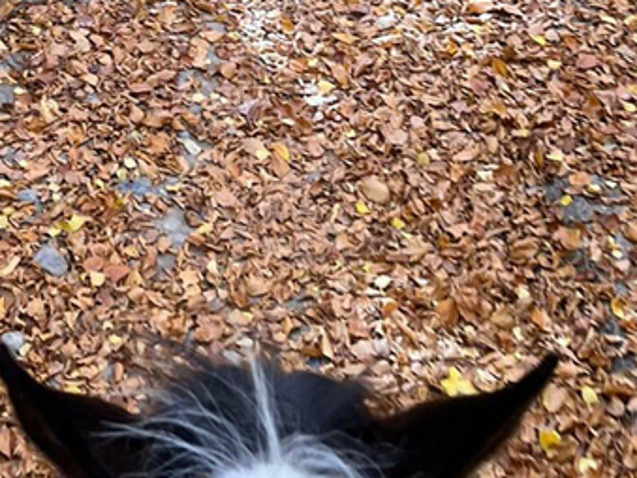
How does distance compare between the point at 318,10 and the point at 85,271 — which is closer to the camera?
the point at 85,271

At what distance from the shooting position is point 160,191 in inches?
154

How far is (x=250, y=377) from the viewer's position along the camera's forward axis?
1296 millimetres

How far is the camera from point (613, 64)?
4.62 meters

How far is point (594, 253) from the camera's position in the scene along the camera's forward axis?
3754 mm

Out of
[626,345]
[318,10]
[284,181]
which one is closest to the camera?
[626,345]

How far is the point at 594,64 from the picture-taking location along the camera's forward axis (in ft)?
15.1

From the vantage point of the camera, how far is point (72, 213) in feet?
12.2

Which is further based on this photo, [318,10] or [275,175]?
[318,10]

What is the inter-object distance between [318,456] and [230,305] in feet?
7.86

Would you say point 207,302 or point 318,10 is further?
point 318,10

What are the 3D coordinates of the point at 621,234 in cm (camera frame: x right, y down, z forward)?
(136, -2, 383)

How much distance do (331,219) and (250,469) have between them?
2.81 metres

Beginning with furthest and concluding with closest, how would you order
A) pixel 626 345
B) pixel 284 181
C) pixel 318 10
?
pixel 318 10
pixel 284 181
pixel 626 345

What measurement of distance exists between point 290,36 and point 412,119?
974 mm

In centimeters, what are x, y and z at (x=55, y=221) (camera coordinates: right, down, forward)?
(-123, -8, 369)

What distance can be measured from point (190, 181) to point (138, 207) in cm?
31

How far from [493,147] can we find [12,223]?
7.86 feet

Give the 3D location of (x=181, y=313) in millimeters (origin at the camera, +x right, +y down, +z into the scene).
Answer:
(-593, 318, 3450)

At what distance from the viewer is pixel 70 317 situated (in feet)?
11.0

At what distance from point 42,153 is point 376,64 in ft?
6.29

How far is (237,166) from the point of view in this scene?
13.3ft

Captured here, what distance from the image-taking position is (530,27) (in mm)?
4853
